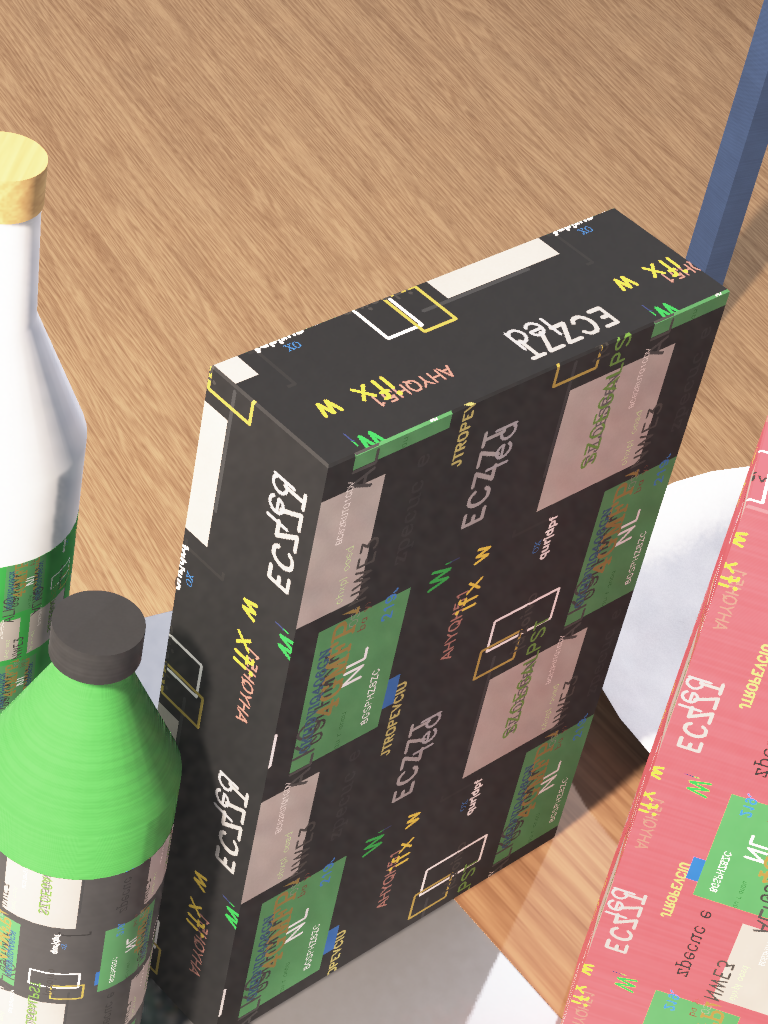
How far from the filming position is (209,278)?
263.6 centimetres

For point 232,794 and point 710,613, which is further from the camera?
point 232,794

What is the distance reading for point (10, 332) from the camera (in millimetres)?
823

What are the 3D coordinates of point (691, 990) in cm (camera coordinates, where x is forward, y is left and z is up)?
(88.4, -11.4, -17.7)

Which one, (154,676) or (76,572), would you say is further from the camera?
(76,572)

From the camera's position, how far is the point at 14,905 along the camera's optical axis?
0.805 m

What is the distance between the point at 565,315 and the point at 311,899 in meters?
0.243

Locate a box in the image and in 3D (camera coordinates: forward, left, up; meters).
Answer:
(409,597), at (0.802, -0.009, -0.029)

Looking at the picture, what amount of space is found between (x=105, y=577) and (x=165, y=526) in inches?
3.83

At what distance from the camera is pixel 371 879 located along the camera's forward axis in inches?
35.96

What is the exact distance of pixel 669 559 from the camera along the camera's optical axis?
1.145 metres

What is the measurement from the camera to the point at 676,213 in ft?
9.516

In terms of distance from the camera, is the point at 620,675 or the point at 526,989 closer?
the point at 526,989

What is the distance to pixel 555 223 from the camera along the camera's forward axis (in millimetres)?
2838

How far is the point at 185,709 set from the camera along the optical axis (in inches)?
32.78

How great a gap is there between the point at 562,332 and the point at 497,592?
10.3 centimetres

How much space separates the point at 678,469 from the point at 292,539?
1804mm

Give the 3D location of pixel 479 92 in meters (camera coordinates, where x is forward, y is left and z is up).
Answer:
(3.039, -0.121, 0.533)
